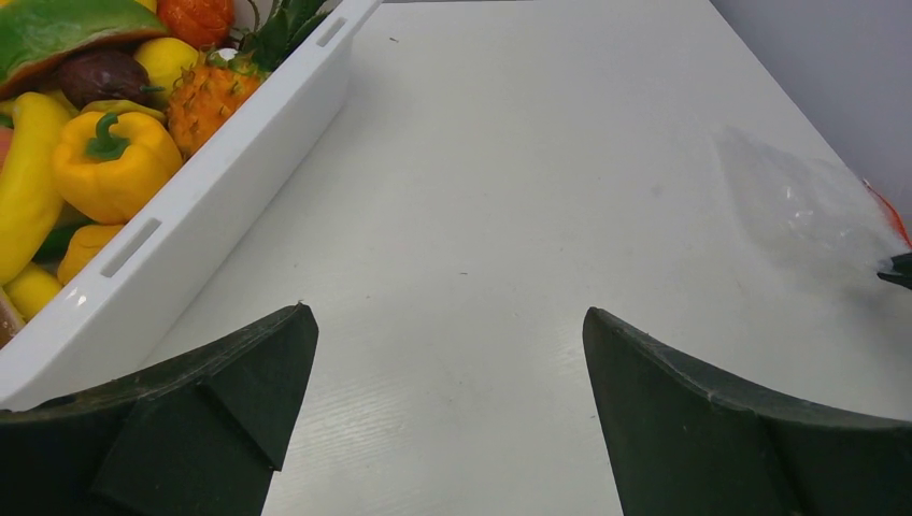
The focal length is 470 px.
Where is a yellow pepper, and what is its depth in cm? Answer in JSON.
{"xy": [115, 160], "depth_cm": 30.7}
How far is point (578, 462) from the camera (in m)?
0.38
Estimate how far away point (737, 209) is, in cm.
56.0
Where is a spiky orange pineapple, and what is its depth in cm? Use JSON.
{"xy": [229, 72], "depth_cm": 34.9}
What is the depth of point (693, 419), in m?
0.08
